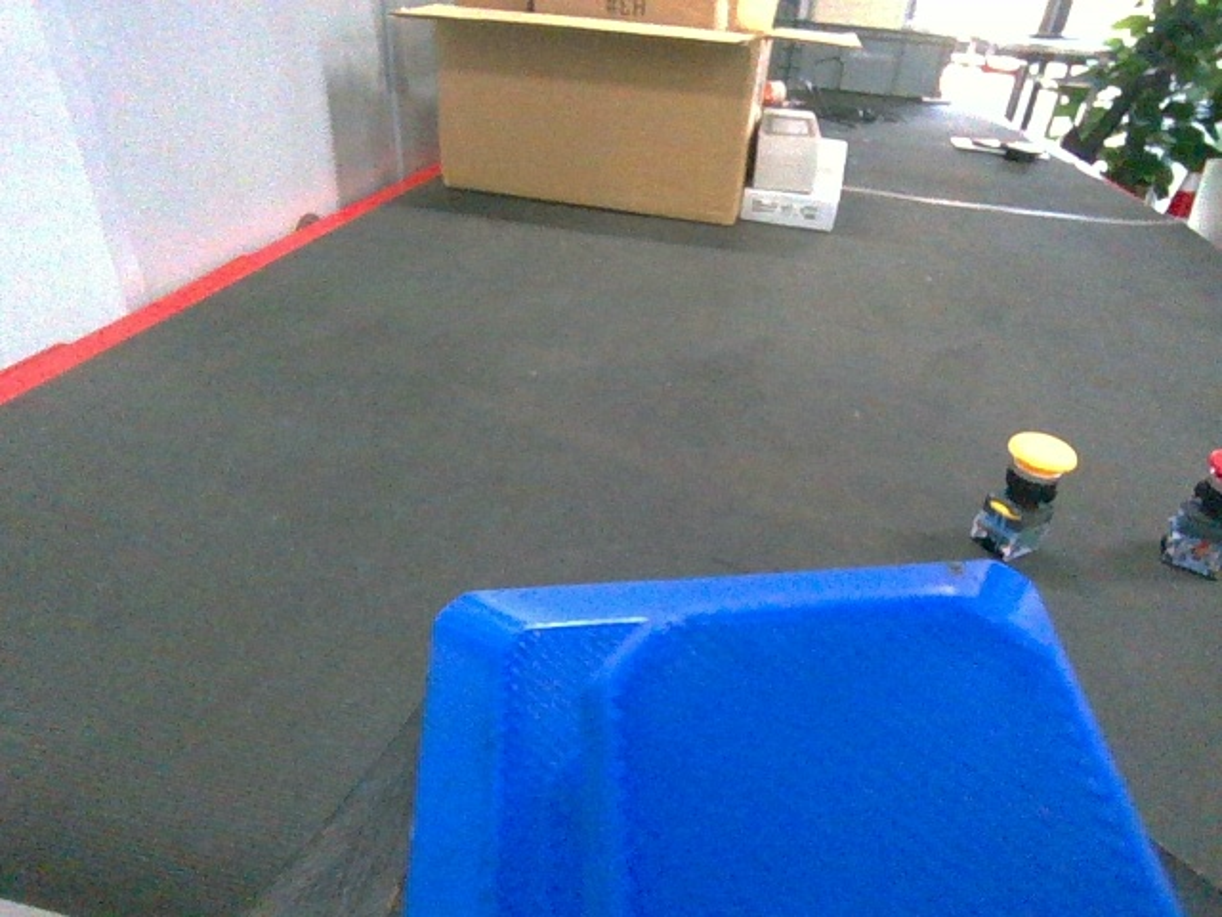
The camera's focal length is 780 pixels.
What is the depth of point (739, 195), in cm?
114.7
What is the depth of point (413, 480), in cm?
54.9
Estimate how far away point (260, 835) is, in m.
0.331
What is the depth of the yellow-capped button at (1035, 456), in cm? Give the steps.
Real size ~ 3.8 cm
Edge pixels: (1012, 456), (1075, 456)
Size in pixels = 1075 - 1012 = 63 px
Depth = focal length * real size / size in pixels = 780 * 3.8 / 63 = 47.0 cm
